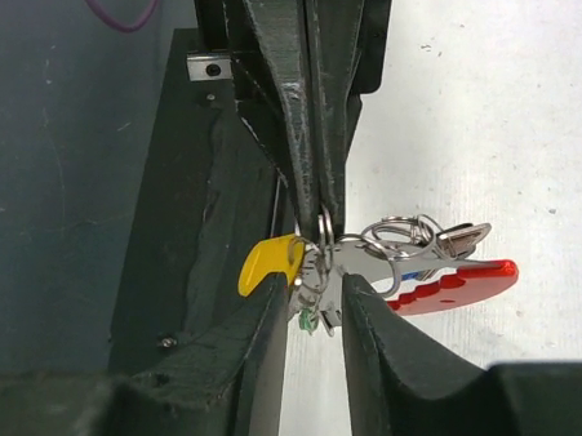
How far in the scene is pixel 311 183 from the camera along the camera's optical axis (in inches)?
5.98

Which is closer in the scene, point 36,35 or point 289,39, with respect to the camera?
point 289,39

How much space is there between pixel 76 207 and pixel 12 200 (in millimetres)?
74

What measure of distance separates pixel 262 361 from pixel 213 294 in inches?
14.82

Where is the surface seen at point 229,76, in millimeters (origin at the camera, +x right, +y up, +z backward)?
(-25, 57, -208)

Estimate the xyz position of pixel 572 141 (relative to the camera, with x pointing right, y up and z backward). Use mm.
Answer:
(250, 68, -435)

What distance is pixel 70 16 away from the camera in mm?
595

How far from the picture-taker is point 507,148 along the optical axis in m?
0.45

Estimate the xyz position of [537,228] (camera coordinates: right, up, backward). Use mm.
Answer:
(209, -9, -417)

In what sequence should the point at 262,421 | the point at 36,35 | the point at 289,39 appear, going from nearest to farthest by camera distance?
1. the point at 262,421
2. the point at 289,39
3. the point at 36,35

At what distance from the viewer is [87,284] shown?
483mm

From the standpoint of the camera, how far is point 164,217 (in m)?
0.49

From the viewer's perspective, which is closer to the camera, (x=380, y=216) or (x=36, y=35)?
(x=380, y=216)

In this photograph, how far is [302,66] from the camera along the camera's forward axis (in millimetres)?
151

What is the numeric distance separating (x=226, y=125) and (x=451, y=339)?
29.0 cm

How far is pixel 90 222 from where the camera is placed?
0.50 metres

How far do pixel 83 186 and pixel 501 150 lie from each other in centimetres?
40.3

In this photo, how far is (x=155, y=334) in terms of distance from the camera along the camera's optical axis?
454 mm

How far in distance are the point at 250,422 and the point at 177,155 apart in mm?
461

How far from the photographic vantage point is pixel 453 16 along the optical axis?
49.8 cm

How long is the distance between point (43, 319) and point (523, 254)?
1.421ft

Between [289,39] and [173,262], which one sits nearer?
[289,39]

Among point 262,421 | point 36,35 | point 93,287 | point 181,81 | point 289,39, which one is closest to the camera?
point 262,421
